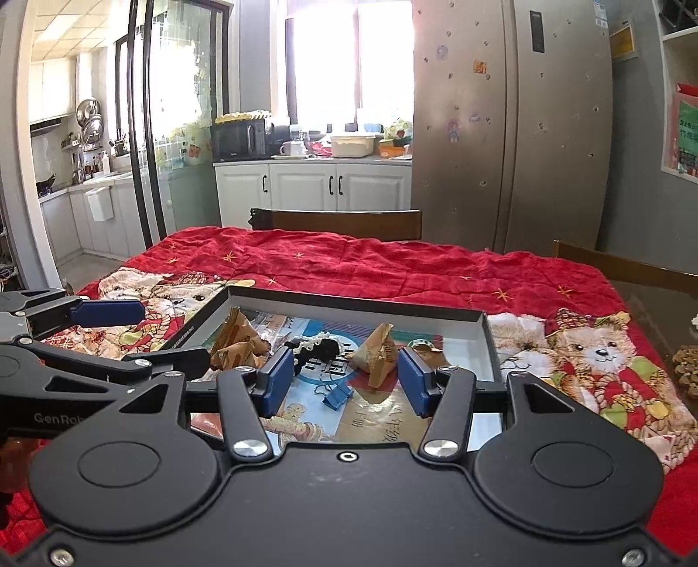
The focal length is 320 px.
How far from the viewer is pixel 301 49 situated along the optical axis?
1977mm

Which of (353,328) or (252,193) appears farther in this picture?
(252,193)

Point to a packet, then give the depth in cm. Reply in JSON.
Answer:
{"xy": [378, 358], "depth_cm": 28.6}

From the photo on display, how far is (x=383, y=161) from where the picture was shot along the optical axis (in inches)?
67.61

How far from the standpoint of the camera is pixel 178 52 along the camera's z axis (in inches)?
63.17

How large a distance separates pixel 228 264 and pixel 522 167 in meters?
1.214

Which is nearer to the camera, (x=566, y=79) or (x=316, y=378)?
(x=316, y=378)

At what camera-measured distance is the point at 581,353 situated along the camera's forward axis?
30.7 cm

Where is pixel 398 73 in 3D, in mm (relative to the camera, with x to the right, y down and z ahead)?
(341, -1341, 1852)

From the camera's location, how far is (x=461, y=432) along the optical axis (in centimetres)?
6.1

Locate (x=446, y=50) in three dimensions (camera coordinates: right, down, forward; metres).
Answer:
(0.409, -0.923, 1.063)

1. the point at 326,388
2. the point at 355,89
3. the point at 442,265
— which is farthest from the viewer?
the point at 355,89

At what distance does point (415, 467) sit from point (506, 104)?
1423 mm

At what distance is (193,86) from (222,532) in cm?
250.5

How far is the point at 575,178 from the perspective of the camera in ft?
3.620

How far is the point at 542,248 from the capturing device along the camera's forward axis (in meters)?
1.266

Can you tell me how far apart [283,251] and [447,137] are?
0.992 meters

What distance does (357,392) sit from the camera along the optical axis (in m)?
0.287
